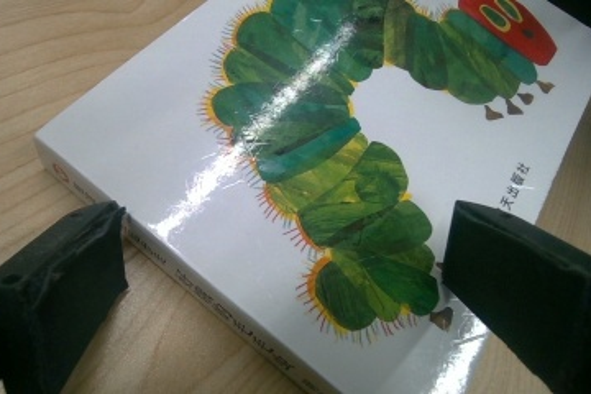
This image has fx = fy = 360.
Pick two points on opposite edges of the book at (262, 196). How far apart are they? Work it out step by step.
True size ≈ 14.4 cm
Endpoints: (79, 196), (545, 196)
Size in pixels = 545 − 79 = 466 px
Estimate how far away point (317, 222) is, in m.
0.092
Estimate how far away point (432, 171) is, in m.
0.107
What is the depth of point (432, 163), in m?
0.108
